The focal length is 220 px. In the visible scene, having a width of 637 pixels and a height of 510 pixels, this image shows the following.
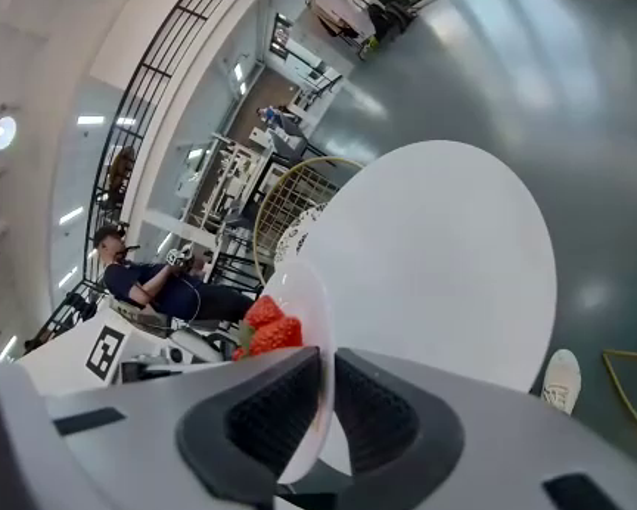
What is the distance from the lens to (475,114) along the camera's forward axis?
97.7 centimetres

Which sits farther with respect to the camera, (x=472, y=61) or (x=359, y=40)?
(x=359, y=40)

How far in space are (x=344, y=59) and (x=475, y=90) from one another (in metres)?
3.73

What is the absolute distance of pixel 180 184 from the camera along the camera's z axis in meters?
3.85

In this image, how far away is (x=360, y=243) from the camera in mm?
374

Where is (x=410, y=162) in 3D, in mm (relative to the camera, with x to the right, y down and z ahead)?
(150, -150, 327)

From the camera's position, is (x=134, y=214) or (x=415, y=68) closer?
(x=415, y=68)

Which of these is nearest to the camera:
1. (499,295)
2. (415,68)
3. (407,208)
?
(499,295)

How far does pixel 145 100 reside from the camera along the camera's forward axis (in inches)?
118.99

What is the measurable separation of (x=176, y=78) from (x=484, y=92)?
4.48m

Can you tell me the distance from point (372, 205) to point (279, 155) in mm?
1619

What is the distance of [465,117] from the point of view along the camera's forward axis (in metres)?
1.05

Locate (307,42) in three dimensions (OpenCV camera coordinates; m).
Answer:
(-0.280, -4.234, 3.332)

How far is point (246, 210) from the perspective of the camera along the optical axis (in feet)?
6.75

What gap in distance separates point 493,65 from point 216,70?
459.9 cm

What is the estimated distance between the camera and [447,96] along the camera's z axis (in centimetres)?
122.5

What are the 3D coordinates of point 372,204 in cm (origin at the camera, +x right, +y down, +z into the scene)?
(9.7, -9.2, 38.5)

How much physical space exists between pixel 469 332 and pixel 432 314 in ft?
0.15

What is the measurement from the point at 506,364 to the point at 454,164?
241 millimetres

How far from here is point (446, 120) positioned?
3.889 ft

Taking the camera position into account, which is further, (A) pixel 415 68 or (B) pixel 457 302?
(A) pixel 415 68

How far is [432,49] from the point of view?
1523mm

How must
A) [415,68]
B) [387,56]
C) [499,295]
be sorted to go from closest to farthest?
[499,295] → [415,68] → [387,56]
